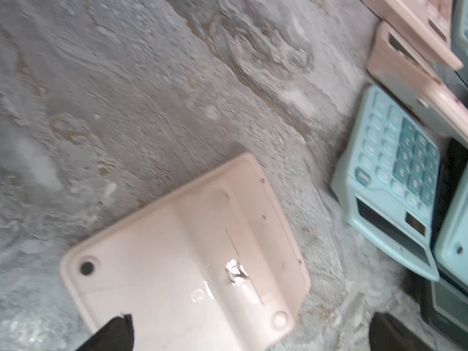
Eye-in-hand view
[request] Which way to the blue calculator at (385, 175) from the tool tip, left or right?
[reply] right
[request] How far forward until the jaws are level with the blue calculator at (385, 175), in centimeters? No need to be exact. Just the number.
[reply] 14
